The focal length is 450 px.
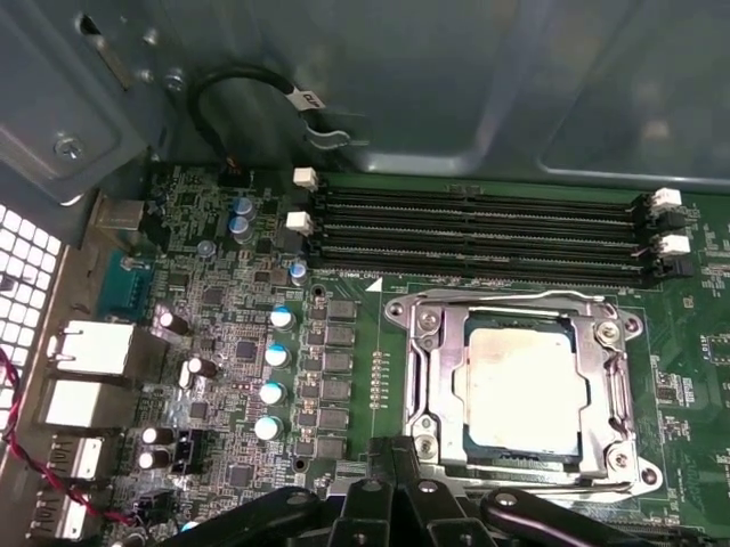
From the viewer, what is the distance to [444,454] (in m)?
0.16

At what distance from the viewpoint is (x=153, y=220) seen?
0.600 ft

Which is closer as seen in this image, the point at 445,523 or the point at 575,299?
the point at 445,523

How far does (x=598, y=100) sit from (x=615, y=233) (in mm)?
60

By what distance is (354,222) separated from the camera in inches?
7.66

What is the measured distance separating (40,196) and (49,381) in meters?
0.06

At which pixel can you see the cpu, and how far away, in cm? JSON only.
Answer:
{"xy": [526, 386], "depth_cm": 16.6}

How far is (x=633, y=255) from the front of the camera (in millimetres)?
186

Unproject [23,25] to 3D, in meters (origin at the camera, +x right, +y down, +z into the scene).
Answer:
(-0.079, -0.059, 0.104)

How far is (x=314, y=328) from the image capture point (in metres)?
0.18

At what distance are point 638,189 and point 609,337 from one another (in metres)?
0.07

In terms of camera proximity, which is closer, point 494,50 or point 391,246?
point 494,50

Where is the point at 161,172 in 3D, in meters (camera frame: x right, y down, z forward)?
(-0.093, -0.049, 0.207)

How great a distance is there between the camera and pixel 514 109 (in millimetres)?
164

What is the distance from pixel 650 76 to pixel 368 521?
0.16 meters

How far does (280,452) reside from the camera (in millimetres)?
167

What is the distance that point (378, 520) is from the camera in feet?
0.28

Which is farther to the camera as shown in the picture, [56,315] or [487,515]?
[56,315]
